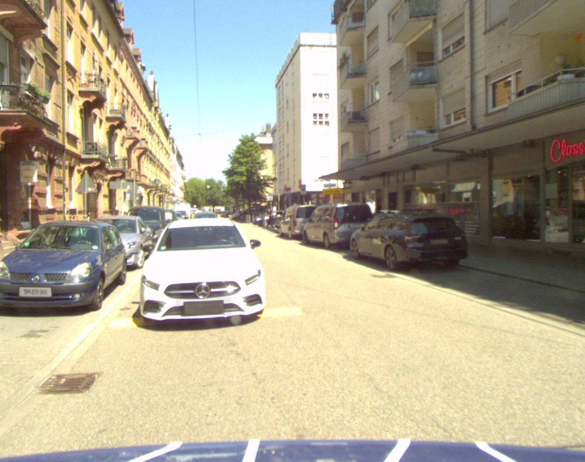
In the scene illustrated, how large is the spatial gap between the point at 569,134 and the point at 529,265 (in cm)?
372

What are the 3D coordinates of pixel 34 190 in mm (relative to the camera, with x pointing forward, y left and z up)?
(15998, 9841, 1550)

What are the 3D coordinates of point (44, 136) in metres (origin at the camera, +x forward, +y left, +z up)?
(14.22, 8.41, 3.18)

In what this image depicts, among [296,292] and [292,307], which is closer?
[292,307]

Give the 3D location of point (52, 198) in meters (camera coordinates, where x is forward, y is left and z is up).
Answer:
(18.42, 10.50, 1.40)

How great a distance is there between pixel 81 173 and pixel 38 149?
6031 millimetres

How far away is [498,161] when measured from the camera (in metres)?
15.7

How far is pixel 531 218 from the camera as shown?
14639mm

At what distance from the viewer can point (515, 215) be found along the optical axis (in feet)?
49.6

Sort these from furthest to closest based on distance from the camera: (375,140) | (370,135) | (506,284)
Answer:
(370,135), (375,140), (506,284)

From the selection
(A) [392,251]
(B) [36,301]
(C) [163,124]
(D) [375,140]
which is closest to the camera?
(B) [36,301]

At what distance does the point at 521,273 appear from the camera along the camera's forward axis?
11103 millimetres

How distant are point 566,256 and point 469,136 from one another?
4.30 metres

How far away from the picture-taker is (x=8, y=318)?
598 cm

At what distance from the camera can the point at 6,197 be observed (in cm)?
1397

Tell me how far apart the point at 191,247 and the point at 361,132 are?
2210 centimetres

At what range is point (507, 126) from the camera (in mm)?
12156

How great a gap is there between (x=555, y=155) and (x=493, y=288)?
605 centimetres

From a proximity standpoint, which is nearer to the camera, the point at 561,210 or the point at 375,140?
the point at 561,210

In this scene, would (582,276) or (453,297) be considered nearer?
(453,297)

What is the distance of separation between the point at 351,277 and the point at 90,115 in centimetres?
1957

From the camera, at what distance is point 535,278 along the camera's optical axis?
33.5 feet

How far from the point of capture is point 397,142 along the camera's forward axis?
22.9 metres
